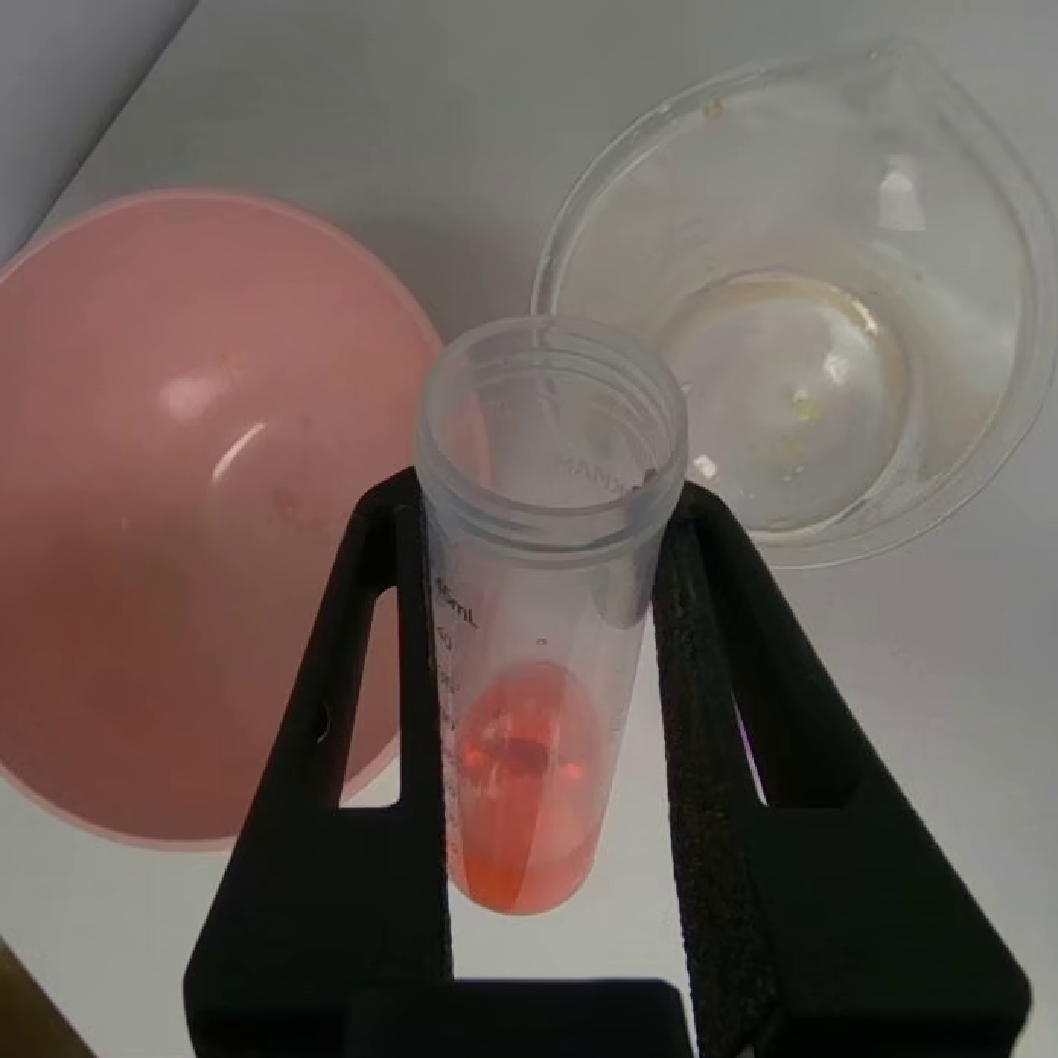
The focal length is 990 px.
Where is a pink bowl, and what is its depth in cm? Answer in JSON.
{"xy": [168, 413], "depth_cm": 28.5}
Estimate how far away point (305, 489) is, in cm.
28.7
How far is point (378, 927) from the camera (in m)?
0.07
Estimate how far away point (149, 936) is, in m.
0.32
